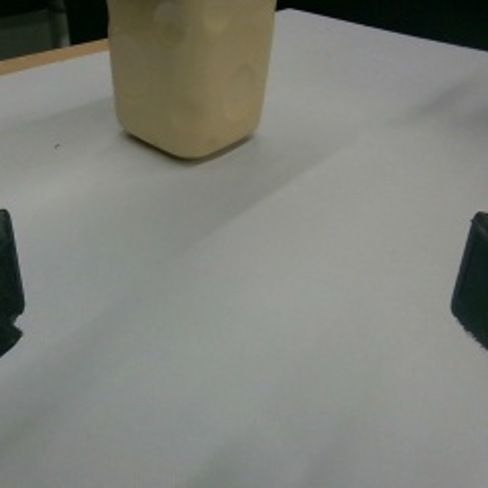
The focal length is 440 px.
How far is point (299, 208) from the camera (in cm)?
25.3
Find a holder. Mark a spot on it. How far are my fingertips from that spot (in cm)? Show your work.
Where the fingertips would meet: pixel (244, 252), depth ≈ 11.2 cm
Holder: pixel (192, 74), depth ≈ 24.3 cm
Ahead = object depth − fingertip depth = 24.3 − 11.2 = 13.1 cm
Right of the fingertips ≈ -1.7 cm
Down from the fingertips ≈ -9.6 cm
Distance = √(ahead² + right² + down²) = √(13.1² + (-1.7)² + (-9.6)²) = 16.3 cm
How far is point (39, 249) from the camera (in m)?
0.21
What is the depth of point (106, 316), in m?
0.18
